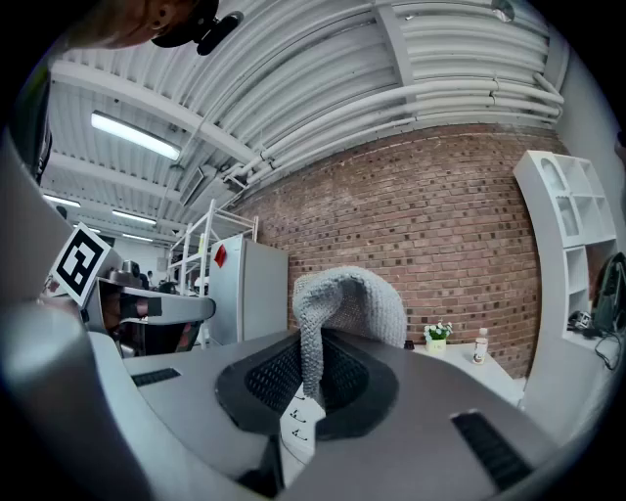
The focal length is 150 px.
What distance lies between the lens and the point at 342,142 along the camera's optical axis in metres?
1.202

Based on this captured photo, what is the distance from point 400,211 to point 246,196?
7.145 feet

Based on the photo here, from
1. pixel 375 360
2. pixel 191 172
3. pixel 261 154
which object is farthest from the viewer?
pixel 191 172

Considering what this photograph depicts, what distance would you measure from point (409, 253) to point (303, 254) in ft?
2.990

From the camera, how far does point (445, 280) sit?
0.793m

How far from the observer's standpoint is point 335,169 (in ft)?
4.533

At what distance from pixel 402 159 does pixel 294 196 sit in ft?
3.775

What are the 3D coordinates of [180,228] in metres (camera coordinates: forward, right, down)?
(2.896, -3.317, -0.646)

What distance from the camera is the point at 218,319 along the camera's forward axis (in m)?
1.001

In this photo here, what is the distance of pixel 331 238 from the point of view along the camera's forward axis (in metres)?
1.292

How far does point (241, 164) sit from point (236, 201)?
0.771 m

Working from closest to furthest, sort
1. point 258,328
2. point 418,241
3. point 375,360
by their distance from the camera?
point 375,360, point 418,241, point 258,328

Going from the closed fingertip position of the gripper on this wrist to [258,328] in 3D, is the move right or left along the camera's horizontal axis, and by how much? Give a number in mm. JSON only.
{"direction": "left", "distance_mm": 416}

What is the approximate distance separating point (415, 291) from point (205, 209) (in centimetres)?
336.7

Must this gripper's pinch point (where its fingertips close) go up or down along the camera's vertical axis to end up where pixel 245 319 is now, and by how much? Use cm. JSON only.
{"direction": "down", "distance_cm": 40.5}

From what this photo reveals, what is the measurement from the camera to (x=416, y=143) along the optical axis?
98.7 centimetres

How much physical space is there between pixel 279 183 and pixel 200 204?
5.441 ft

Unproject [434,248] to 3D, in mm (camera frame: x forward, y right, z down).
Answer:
(861, 843, -45)

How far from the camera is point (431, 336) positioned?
661 mm

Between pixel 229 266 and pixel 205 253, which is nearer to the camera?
pixel 229 266

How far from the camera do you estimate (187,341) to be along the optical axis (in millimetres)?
142

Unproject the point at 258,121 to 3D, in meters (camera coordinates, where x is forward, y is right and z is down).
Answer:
(1.275, -0.625, -1.501)

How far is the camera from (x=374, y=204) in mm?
1134

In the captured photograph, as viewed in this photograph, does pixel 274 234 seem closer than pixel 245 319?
No

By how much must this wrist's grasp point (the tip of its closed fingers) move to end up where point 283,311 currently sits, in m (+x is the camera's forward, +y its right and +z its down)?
(1.182, -0.276, 0.473)

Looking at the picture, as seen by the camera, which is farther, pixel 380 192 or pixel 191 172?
pixel 191 172

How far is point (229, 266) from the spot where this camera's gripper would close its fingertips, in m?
1.068
